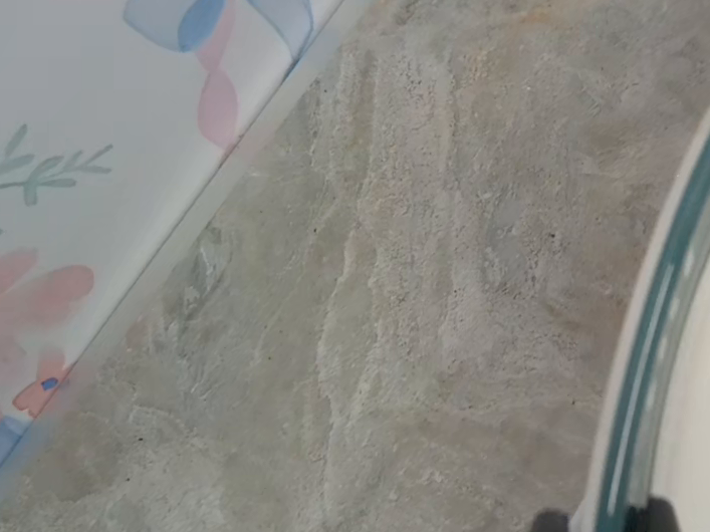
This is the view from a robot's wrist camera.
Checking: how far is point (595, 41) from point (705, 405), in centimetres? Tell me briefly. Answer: Measured point to point, point (595, 41) and point (705, 405) are 28.4 cm apart.
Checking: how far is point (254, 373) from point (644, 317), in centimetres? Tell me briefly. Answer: Measured point to point, point (254, 373) and point (644, 317) are 34.8 cm apart.
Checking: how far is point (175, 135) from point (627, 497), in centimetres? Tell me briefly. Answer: Measured point to point, point (175, 135) and point (627, 497) are 40.5 cm apart.
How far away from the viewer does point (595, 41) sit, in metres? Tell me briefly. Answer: Point (595, 41) appears at a camera distance of 0.347 m.
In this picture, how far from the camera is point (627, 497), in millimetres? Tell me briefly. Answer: From where the picture was taken, point (627, 497) is about 79 mm away.
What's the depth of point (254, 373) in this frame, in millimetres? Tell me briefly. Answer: Point (254, 373) is at a depth of 413 mm.
